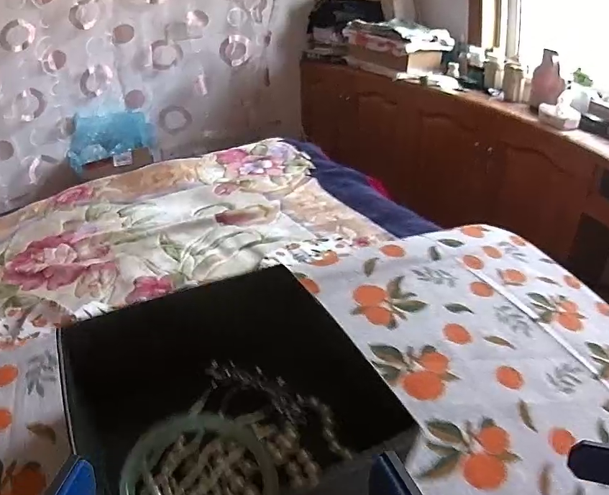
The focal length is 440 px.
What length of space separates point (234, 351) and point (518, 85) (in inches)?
64.42

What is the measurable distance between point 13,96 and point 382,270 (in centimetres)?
182.9

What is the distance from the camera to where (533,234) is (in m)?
1.300

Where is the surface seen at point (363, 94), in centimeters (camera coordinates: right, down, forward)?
(26.8, -66.7, 183.4)

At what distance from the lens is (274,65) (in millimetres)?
2057

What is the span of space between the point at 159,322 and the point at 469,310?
221 millimetres

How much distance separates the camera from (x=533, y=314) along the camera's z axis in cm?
31.6

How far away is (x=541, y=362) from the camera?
27.1cm

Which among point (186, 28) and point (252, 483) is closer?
point (252, 483)

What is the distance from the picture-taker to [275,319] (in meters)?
0.246

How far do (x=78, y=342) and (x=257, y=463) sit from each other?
4.23 inches

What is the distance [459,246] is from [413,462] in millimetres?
235

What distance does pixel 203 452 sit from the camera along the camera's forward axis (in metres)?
0.182

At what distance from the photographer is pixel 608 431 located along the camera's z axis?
221mm

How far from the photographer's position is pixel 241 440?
0.611 ft

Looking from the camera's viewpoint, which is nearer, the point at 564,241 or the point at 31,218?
the point at 31,218

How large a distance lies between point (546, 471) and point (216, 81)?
2.030 meters

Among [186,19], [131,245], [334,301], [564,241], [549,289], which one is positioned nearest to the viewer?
[334,301]

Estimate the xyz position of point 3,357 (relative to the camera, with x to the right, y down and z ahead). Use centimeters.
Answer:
(-20.4, 6.7, 24.3)

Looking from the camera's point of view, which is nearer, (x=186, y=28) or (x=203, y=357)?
(x=203, y=357)

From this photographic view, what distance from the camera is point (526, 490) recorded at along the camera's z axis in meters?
0.188

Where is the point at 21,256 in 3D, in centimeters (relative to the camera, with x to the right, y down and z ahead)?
(-68.1, -0.8, 92.1)

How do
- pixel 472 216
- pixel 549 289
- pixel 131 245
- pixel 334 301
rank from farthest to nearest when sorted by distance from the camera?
pixel 472 216, pixel 131 245, pixel 549 289, pixel 334 301
